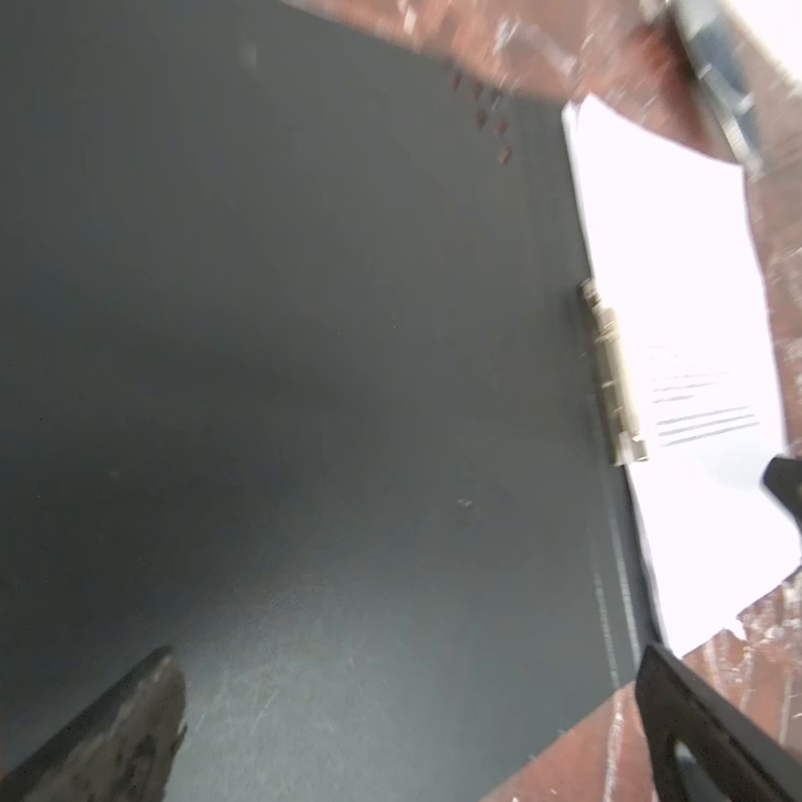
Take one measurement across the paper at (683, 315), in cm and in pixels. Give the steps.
True span ~ 32.5 cm
Edges: (650, 133), (739, 612)
Span in the image = sqrt((739 - 650)**2 + (612 - 133)**2) = 487 px
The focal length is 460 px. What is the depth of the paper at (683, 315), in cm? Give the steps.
Distance from the camera = focal length * true span / span in the image = 460 * 32.5 / 487 = 30.7 cm
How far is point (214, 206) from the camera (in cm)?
16.0
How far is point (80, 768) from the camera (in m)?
0.07
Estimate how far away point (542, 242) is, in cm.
25.4
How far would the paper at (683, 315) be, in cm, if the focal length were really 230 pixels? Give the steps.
Distance from the camera = focal length * true span / span in the image = 230 * 32.5 / 487 = 15.3 cm
